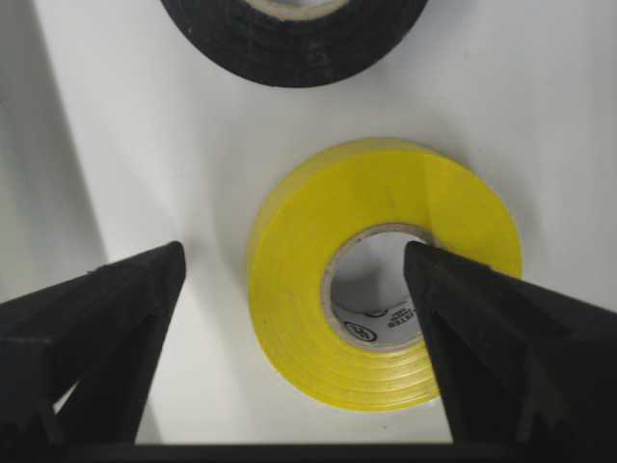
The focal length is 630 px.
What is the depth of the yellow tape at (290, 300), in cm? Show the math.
True size ≈ 7.2 cm
Edges: (291, 383), (448, 159)
Apparent size = √((448 - 291)² + (383 - 159)²) = 274 px
Depth = focal length × true size / apparent size = 630 × 7.2 / 274 = 16.6 cm
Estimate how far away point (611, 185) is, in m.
0.181
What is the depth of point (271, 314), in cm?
16.3
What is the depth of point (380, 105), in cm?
16.6
